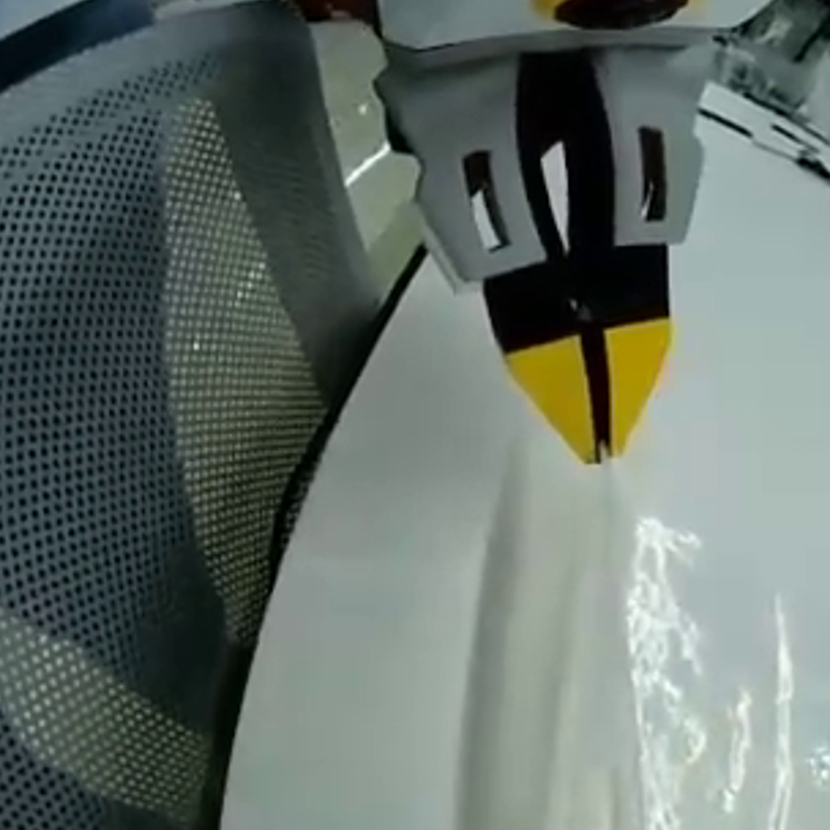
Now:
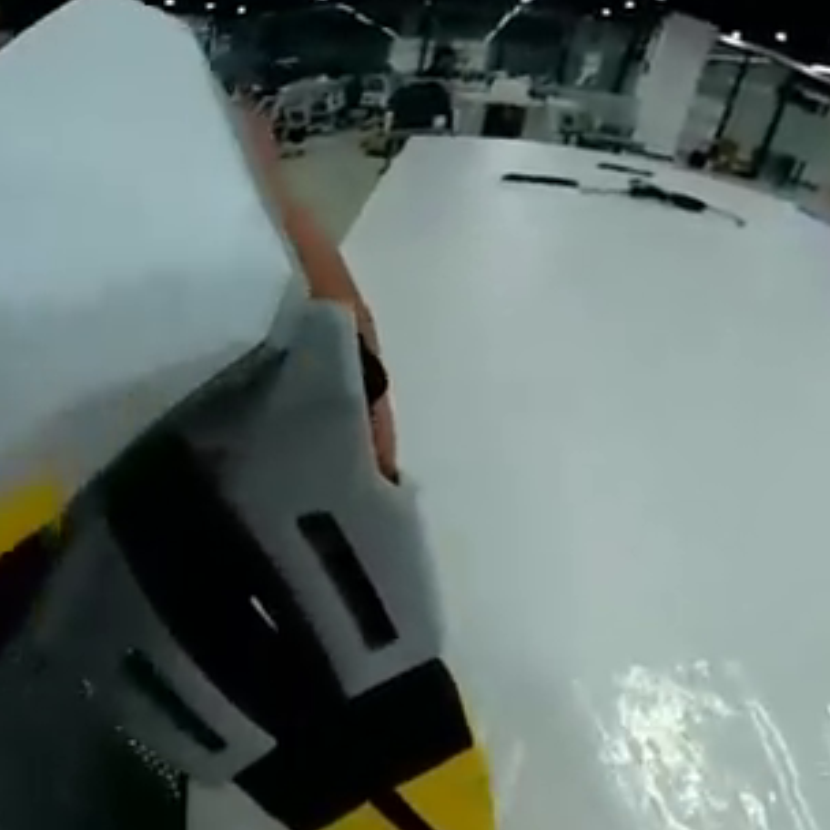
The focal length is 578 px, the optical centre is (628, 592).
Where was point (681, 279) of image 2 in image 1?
[829, 254]
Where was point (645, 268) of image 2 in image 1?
[800, 233]
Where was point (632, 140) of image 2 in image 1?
[797, 112]
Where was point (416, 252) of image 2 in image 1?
hidden
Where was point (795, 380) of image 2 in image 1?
out of view
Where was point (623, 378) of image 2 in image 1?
[768, 318]
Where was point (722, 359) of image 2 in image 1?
out of view
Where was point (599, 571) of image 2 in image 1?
[721, 465]
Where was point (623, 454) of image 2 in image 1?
[757, 380]
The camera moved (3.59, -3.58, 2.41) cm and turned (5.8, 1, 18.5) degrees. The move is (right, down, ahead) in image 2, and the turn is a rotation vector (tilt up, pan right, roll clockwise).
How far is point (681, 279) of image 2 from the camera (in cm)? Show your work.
Same point in image 1: (829, 254)
Lens distortion: too large to triangulate
Depth ≈ 54.7 cm
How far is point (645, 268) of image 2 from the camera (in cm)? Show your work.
Same point in image 1: (800, 233)
Lens distortion: too large to triangulate
Depth ≈ 54.5 cm
